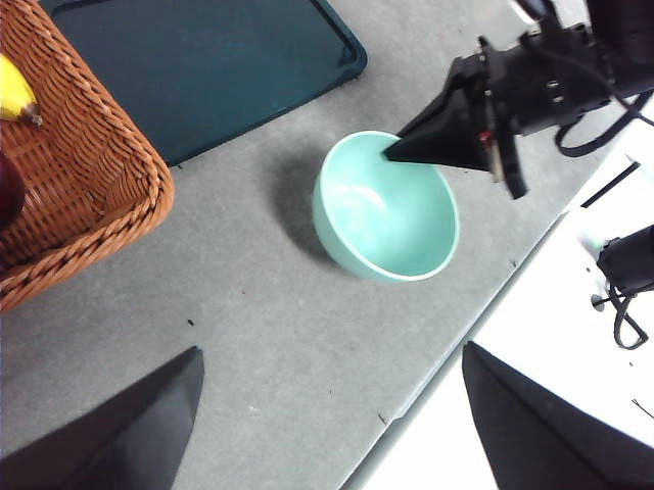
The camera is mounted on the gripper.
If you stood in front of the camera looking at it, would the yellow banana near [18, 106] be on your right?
yes
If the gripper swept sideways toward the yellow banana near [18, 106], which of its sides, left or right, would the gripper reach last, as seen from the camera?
left
